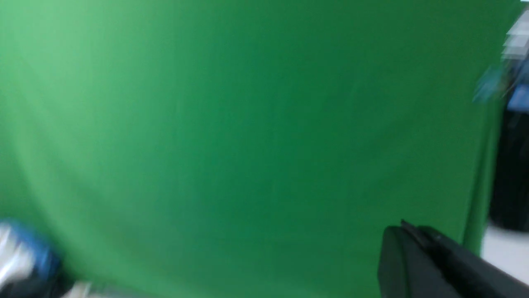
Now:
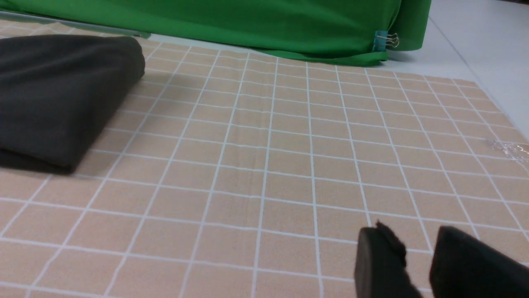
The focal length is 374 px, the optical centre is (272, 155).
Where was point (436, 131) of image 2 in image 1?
out of view
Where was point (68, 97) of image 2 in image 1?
out of view
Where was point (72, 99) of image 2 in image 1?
out of view
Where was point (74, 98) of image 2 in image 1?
out of view
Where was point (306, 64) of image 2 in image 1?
out of view
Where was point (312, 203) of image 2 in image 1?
out of view
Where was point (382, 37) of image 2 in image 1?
out of view
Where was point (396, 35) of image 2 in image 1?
out of view
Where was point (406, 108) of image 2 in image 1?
out of view
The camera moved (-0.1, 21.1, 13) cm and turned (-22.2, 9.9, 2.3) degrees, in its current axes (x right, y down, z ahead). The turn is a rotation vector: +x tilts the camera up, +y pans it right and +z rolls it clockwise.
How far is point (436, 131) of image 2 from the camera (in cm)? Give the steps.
In image 1: out of view, so can't triangulate
Estimated depth ≈ 46.2 cm
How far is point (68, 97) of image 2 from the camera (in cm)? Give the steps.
In image 1: out of view, so can't triangulate
Estimated depth ≈ 36.3 cm
